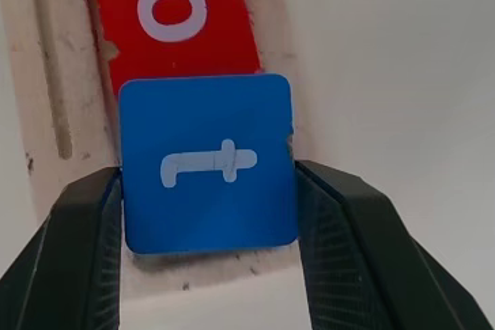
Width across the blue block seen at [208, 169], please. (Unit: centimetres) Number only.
3.0
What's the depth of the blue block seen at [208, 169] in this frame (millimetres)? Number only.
95
